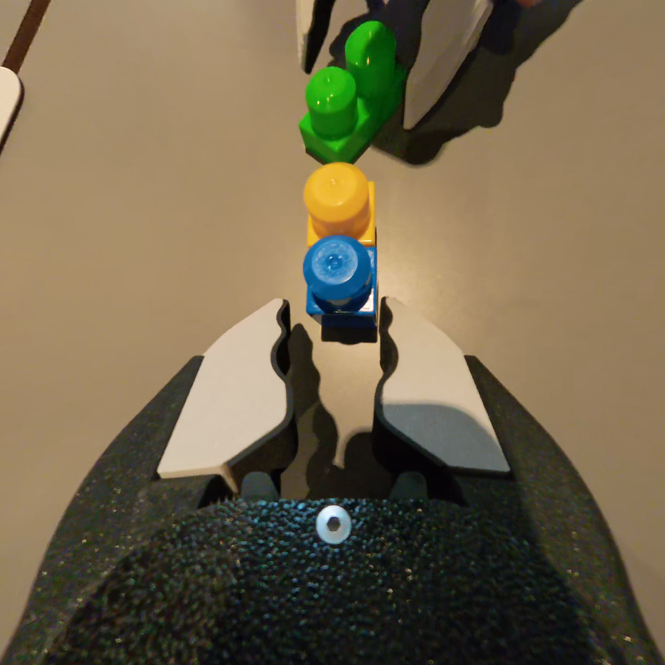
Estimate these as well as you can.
am i right that point (104,91) is further from camera than point (460,657)
(Y/N) Answer: Y
Given 10 inches, is point (94,434) nearer the camera than that? (Y/N) Answer: Y
Work out which of point (83,100) and point (422,283) is closer to the camera. Answer: point (422,283)
Can you see whether point (518,335) or point (81,89) is farther from the camera? Answer: point (81,89)
